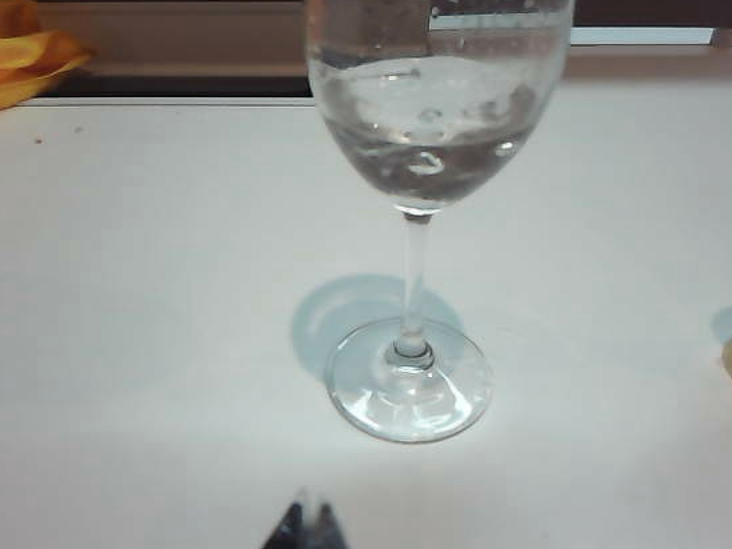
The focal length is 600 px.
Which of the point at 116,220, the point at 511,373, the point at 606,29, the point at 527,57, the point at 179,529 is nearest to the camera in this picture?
the point at 527,57

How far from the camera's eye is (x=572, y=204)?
39.1cm

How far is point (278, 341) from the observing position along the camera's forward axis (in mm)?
290

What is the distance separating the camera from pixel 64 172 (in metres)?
0.42

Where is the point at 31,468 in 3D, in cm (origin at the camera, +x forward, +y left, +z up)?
(23.5, 13.0, -7.5)

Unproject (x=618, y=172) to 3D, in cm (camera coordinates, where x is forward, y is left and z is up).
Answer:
(42.5, -17.6, 7.1)

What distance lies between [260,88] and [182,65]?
4.08 inches

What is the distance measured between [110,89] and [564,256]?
421 millimetres

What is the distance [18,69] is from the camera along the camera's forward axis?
519mm

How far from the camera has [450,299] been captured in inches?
12.44

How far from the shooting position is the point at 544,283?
1.070 feet

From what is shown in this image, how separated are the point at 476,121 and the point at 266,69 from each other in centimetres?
46.9

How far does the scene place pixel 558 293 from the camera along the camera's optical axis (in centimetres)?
31.9

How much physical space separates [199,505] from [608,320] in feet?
0.69

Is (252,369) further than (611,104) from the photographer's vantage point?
No

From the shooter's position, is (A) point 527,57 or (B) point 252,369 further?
(B) point 252,369

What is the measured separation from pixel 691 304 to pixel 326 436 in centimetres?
20.2

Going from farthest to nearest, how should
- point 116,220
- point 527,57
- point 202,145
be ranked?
point 202,145
point 116,220
point 527,57

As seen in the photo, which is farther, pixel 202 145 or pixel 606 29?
pixel 606 29

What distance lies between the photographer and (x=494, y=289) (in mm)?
322

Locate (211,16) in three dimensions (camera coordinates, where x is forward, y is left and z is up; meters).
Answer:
(0.571, 0.144, 0.240)

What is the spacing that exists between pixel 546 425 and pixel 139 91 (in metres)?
0.46

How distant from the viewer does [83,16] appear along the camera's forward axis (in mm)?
569
